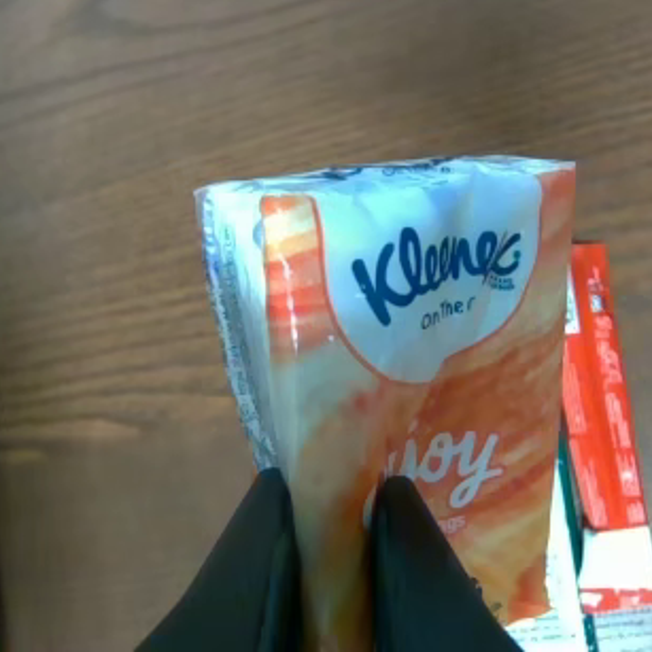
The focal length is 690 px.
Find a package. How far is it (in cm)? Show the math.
Location: (619, 578)
Edges: (573, 259), (623, 608)
Size in the image = sqrt((623 - 573)**2 + (608 - 259)**2) = 353 px
Physical size ~ 14.8 cm
Depth = focal length * physical size / size in the image = 690 * 14.8 / 353 = 28.9 cm
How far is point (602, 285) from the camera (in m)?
0.308
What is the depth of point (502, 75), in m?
0.339
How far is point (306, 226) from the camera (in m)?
0.074
